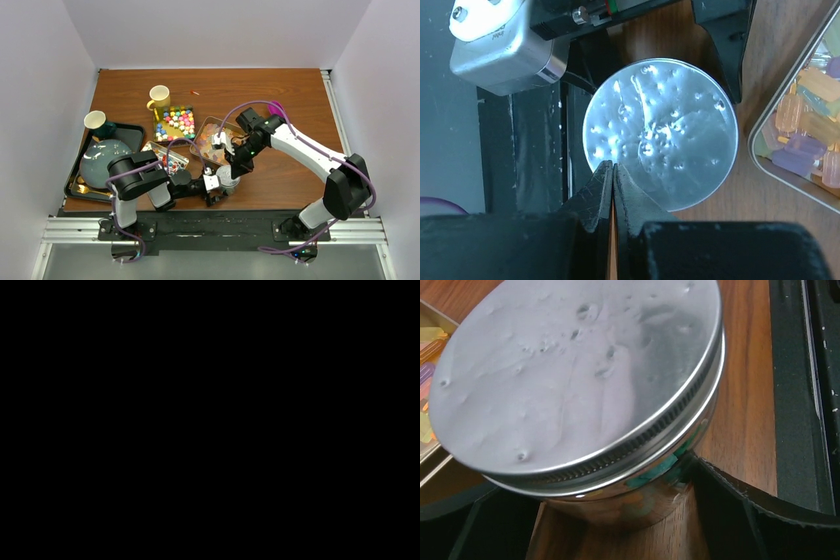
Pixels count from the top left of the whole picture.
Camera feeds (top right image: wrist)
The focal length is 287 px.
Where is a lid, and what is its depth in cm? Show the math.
Pixel: (668, 135)
Edge pixels: (595, 92), (731, 166)
Size in pixels = √((731 - 595)² + (166 - 92)²) = 155 px
Real size ≈ 8.8 cm
Distance from the camera = focal length · real size / size in pixels = 287 · 8.8 / 155 = 16.3 cm
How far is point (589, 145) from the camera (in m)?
0.18
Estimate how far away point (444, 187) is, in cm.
38.3
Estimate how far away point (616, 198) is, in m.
0.10
